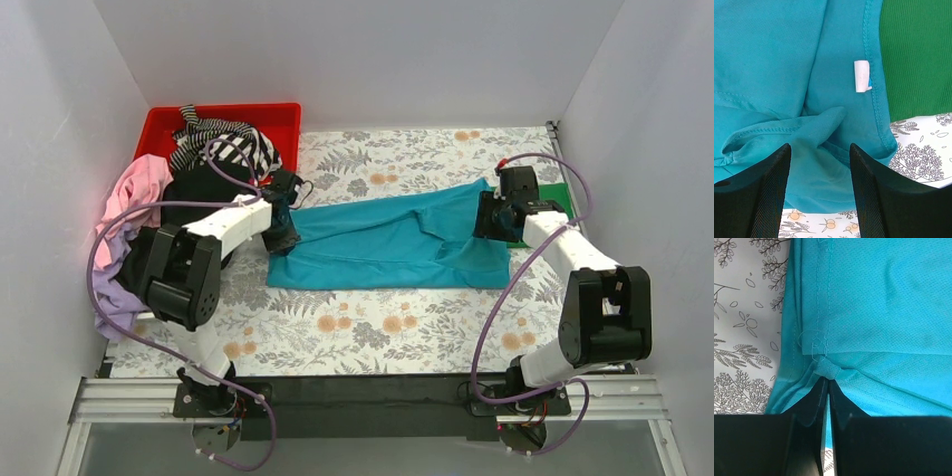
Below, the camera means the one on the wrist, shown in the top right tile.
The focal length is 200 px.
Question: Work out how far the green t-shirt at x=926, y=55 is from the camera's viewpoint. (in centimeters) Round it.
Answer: 17 centimeters

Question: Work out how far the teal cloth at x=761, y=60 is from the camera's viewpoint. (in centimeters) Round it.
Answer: 18 centimeters

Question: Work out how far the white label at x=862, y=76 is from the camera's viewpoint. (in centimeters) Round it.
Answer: 17 centimeters

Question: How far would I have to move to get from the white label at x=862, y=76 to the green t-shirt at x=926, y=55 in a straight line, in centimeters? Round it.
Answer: 6 centimeters

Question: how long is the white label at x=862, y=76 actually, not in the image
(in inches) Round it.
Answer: 1 inch

